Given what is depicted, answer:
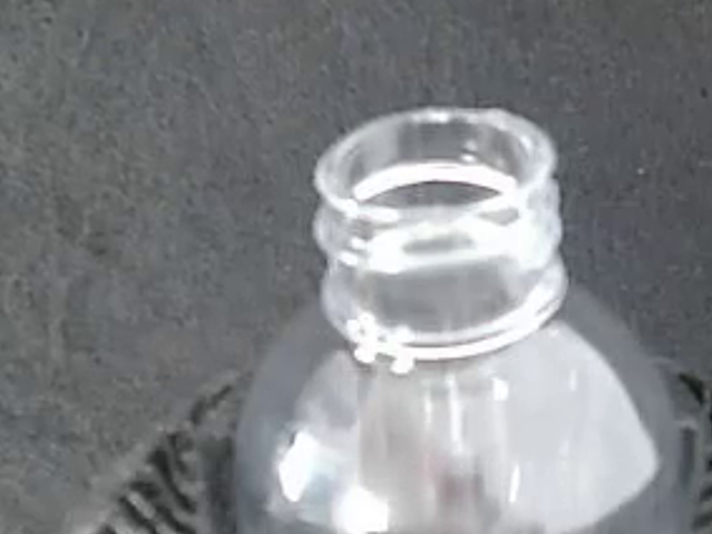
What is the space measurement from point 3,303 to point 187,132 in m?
0.045

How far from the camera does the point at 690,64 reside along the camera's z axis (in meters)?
0.192

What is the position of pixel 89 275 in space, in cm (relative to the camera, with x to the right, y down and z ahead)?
(-4.6, 0.1, 20.9)

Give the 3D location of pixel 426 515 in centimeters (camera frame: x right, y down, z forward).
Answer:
(0.7, 2.3, 10.8)

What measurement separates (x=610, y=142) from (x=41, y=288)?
103 mm

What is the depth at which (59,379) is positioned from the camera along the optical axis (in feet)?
0.694

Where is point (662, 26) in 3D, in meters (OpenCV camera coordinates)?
(0.053, -0.042, 0.192)

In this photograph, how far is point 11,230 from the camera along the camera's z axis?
210mm

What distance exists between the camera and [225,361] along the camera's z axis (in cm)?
20.7

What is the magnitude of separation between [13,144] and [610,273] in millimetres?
106

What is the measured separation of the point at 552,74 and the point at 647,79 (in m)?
0.017

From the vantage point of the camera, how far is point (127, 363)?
0.687ft

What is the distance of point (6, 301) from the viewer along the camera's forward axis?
0.212 metres

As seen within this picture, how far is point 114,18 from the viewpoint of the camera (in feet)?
0.669

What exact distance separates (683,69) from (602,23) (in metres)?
0.016

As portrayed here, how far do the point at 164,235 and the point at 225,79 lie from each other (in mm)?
29

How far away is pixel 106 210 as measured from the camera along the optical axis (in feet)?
0.681

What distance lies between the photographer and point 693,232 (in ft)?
0.636
